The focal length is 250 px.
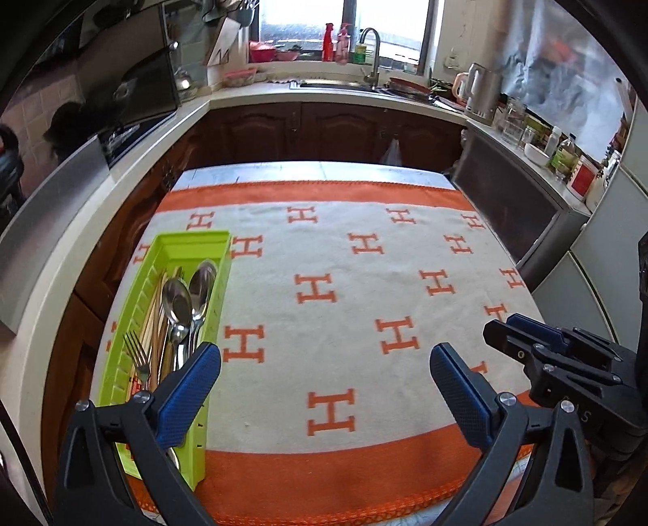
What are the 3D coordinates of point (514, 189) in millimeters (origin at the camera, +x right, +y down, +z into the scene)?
(687, -305, 654)

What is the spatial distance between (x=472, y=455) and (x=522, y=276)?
74.8 cm

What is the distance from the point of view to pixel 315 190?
45.1cm

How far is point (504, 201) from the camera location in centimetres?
72.0

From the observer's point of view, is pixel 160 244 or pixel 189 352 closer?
pixel 189 352

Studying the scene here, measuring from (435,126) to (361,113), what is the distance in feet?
1.109

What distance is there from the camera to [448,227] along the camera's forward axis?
0.416 metres

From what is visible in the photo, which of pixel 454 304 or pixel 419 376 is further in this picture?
pixel 454 304

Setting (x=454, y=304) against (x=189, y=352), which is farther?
(x=454, y=304)

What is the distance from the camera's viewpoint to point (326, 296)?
0.992 feet

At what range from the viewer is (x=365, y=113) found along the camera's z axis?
2.672 ft

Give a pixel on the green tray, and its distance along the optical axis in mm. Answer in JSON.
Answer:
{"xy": [133, 291], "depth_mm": 233}

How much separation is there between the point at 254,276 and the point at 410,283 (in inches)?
8.23

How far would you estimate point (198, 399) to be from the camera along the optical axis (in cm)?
8.5

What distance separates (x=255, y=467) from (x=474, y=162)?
118.8 cm

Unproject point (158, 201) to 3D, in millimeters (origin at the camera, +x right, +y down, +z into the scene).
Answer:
(-392, -175, 482)

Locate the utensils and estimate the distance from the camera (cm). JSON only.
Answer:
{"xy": [178, 311], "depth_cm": 25.1}

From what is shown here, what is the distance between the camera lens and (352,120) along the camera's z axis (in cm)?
83.8

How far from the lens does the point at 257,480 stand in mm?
164
